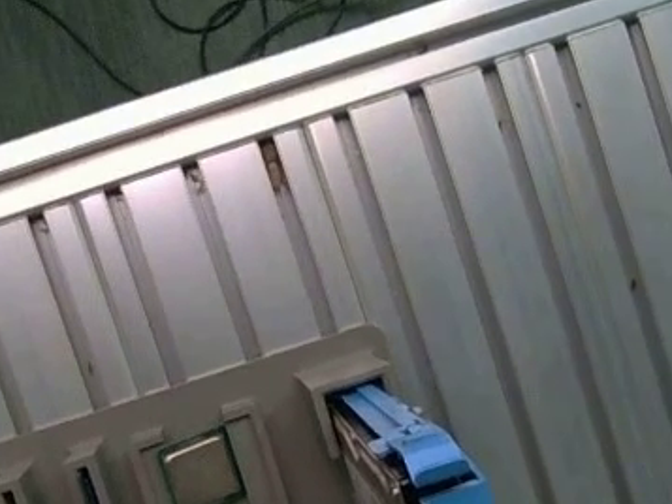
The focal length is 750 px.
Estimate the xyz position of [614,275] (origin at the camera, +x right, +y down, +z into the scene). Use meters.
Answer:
(0.144, 0.013, 0.406)

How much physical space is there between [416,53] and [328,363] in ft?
0.543

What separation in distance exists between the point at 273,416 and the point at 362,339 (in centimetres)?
5.8

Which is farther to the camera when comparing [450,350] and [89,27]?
[89,27]

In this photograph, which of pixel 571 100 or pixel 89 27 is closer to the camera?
pixel 571 100

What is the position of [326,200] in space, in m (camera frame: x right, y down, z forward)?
(-0.005, -0.026, 0.382)

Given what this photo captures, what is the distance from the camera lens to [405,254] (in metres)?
0.386

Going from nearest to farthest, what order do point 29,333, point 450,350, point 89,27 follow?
point 29,333 → point 450,350 → point 89,27

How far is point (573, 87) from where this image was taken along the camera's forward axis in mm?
406

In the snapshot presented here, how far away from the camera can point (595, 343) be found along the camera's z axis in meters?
0.402

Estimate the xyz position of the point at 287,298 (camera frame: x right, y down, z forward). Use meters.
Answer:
(-0.025, 0.023, 0.375)

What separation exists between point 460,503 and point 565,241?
213mm

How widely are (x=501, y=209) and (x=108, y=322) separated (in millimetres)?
208

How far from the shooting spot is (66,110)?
1.159m

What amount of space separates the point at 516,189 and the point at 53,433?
26.3cm

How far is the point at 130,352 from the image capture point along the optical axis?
14.22 inches

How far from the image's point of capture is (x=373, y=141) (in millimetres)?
385

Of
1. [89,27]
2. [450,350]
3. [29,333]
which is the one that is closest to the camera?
[29,333]

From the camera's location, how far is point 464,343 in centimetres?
39.0

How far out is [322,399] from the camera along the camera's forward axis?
0.332 metres

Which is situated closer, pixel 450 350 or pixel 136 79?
pixel 450 350

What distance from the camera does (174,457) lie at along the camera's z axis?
0.344 metres

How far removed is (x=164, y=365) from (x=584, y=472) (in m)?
0.224
